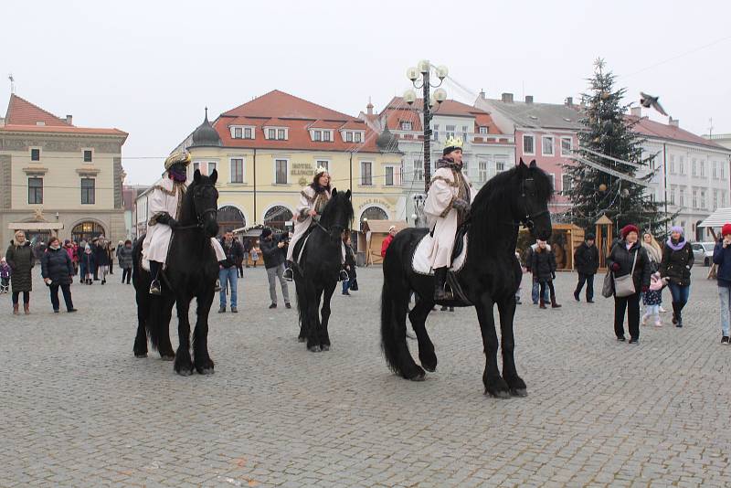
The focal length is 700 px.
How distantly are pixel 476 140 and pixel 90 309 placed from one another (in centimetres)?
5267

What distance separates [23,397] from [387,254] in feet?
13.7

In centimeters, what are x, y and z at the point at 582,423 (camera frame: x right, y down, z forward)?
(182, 151, 585)

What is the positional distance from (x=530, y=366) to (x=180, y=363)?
14.0 feet

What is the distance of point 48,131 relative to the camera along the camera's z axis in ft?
202

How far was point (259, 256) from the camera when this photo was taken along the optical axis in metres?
46.5

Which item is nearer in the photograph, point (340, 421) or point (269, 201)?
point (340, 421)

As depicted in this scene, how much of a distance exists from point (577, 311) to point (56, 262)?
483 inches

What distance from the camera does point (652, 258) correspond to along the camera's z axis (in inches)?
639

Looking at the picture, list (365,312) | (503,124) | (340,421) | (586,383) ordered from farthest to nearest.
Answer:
(503,124)
(365,312)
(586,383)
(340,421)

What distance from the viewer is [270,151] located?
60.4 metres

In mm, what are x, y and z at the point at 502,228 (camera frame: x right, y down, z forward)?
(1369, -151, 6977)

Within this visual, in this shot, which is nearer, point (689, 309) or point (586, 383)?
point (586, 383)

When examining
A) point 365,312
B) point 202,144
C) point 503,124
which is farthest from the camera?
point 503,124

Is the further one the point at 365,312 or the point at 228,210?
the point at 228,210

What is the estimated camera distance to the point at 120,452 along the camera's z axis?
16.9 ft

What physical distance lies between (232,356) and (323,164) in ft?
175

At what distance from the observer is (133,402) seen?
6793 millimetres

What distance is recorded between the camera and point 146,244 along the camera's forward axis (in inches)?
354

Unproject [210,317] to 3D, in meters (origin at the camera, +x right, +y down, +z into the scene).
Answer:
(-3.38, 1.60, 15.18)

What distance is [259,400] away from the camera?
683 centimetres

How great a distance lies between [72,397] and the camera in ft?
23.1

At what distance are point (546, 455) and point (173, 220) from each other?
17.9ft
